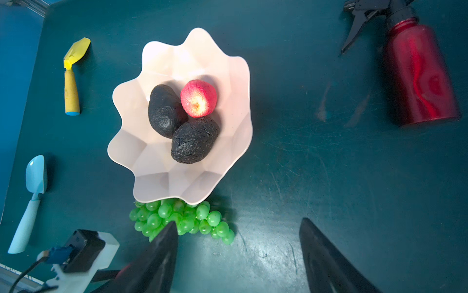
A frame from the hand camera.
[request] To crop this photo so the avocado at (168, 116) is cut out but the red spray bottle at (416, 68) stays in, which side should be trimmed: left or right?
[reply] Left.
[request] Which is safer from a crop that removes the bottom part of the photo, the red spray bottle at (416, 68) or the avocado?
[reply] The red spray bottle.
[request] Knock the avocado into the red spray bottle at (416, 68): which way does the red spray bottle at (416, 68) go on camera, right or left?
[reply] Right.
